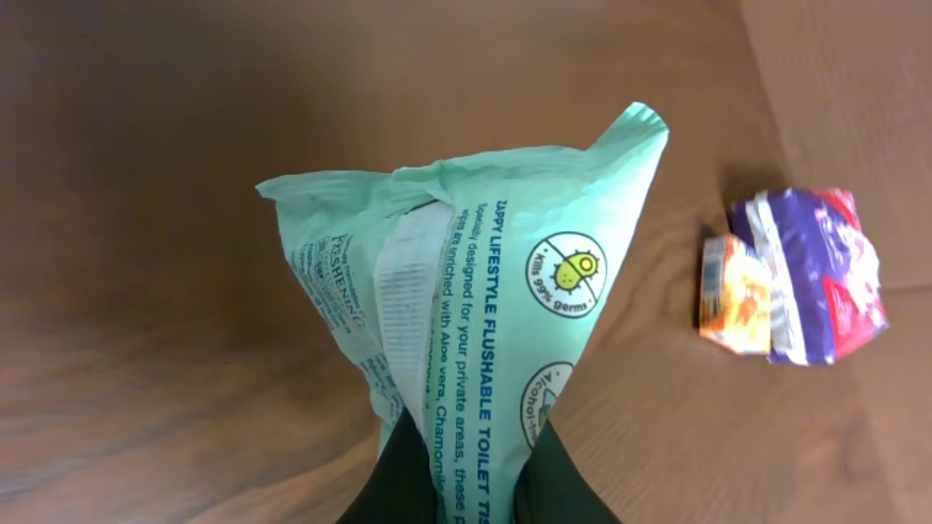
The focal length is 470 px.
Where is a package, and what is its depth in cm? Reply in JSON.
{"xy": [797, 224], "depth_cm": 35.1}
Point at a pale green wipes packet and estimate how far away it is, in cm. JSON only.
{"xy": [455, 255], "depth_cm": 7.2}
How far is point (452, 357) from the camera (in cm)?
6.9
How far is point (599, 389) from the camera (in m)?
0.273
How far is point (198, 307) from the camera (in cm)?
16.6
